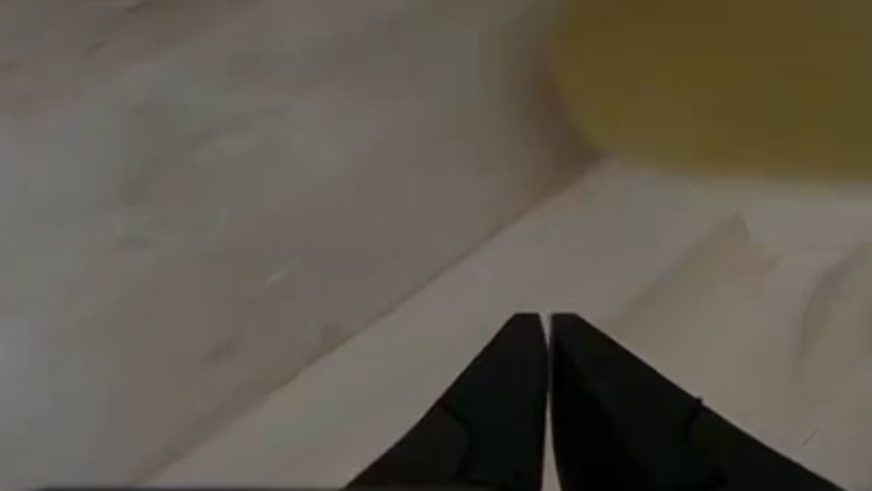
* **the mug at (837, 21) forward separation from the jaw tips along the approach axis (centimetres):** 3.6
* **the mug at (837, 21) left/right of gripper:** right
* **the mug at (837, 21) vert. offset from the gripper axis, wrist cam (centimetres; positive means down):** -4.6
